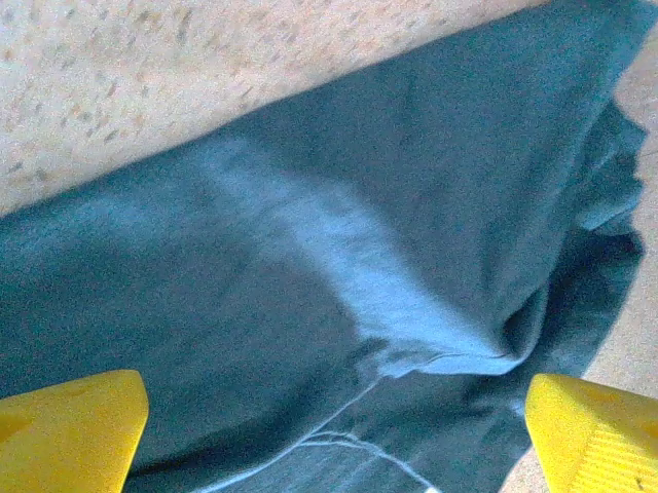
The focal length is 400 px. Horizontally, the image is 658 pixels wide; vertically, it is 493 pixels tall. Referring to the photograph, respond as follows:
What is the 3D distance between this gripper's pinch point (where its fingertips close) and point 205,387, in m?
0.07

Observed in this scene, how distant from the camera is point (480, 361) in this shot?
0.19 meters

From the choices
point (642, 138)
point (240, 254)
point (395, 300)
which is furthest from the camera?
point (642, 138)

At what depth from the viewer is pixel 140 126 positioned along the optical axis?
0.13 m

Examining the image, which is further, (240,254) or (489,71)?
(489,71)

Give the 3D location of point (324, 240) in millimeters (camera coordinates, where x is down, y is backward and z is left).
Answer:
(-2, -158, 2)

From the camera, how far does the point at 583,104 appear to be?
0.693 ft

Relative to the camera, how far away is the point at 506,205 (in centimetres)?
20.0

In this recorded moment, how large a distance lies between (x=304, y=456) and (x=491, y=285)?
11.5 centimetres

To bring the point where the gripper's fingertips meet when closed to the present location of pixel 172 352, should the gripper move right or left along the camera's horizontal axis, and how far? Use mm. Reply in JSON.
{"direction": "left", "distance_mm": 55}

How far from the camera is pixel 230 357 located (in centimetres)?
15.0

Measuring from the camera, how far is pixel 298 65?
0.501 feet

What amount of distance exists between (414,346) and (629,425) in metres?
0.12

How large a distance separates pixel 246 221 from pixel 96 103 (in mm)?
60

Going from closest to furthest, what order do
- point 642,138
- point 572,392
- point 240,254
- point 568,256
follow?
point 572,392 → point 240,254 → point 568,256 → point 642,138

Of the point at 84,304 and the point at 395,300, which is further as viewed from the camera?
the point at 395,300

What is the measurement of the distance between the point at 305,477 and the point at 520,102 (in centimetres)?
20.9

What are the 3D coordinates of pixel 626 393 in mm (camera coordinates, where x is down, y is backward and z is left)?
(29, -77, -58)

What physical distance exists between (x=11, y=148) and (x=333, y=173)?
3.94 inches

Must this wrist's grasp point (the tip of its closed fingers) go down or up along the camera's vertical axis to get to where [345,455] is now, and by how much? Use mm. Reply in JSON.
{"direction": "down", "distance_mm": 65}

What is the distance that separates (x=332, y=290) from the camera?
171 mm

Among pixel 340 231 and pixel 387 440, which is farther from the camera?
pixel 387 440

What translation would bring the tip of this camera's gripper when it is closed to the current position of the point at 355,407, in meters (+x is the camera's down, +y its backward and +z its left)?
(0.042, -0.095, -0.011)

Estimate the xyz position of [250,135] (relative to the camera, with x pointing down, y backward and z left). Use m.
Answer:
(-0.040, -0.143, 0.028)

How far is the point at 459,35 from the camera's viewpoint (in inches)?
7.60

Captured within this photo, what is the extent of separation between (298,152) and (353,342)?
8.9cm

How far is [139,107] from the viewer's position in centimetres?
12.5
